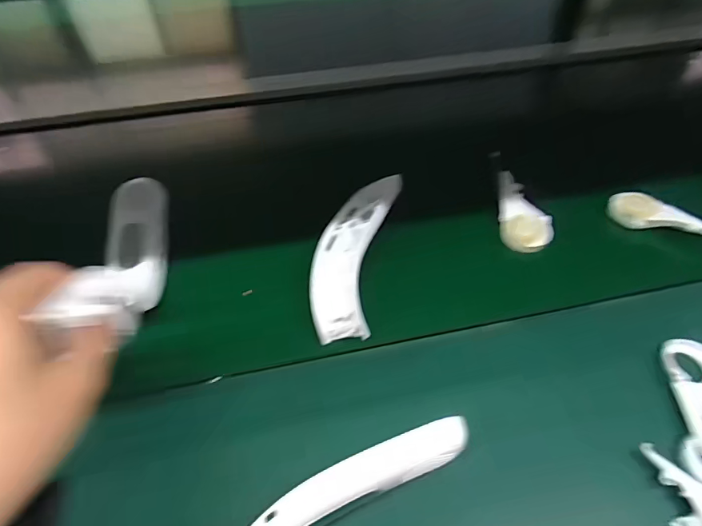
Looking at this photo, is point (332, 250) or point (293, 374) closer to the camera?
point (332, 250)

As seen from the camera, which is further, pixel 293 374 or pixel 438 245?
pixel 438 245

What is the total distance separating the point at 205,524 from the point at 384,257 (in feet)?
1.632

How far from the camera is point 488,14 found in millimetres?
1344

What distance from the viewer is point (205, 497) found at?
0.395 meters

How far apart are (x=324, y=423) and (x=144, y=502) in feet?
0.552

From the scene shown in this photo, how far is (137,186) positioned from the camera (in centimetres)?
47.5

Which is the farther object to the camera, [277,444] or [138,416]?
[277,444]

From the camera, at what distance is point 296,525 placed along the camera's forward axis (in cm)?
25.8

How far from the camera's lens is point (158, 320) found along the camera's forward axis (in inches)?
16.62

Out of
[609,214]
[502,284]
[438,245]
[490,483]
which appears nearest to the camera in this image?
[490,483]

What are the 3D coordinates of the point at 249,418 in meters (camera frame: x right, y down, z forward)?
(-0.099, 0.152, 0.436)

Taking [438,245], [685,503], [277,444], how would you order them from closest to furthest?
[685,503] < [277,444] < [438,245]

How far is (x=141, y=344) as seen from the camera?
0.409m

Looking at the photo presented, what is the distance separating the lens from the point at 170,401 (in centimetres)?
40.9

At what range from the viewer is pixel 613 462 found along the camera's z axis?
1.072ft

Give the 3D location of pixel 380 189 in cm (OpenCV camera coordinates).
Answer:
(3.1, -7.7, 46.7)

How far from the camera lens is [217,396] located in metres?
0.431

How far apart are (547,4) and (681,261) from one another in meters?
1.026

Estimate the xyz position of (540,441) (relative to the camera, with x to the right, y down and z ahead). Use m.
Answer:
(0.156, 0.148, 0.369)

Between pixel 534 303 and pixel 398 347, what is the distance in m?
0.261

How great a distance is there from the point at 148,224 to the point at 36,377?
262 mm

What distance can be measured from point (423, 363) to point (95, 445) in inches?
11.56
